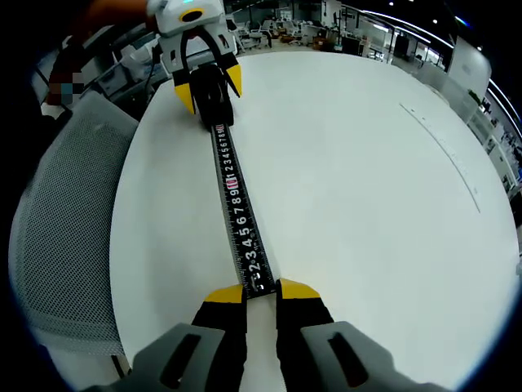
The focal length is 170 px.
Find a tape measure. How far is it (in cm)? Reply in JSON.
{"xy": [253, 267], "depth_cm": 12.3}
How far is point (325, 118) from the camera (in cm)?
22.0
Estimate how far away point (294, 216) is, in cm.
15.3
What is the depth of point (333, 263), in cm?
13.0
